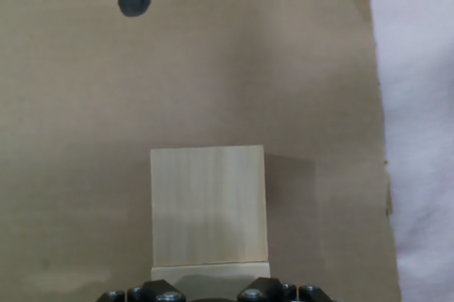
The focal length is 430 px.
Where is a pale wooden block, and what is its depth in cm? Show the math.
Location: (209, 201)
Edges: (206, 147), (210, 262)
Span in the image = √((210 - 206)² + (262 - 147)²) = 115 px
Physical span ≈ 5.9 cm
Depth = focal length × physical span / span in the image = 430 × 5.9 / 115 = 22.1 cm
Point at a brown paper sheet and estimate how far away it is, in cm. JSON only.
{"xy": [78, 86], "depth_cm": 27.7}
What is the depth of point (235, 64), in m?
0.282
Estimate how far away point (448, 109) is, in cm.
29.0
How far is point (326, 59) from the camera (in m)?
0.286
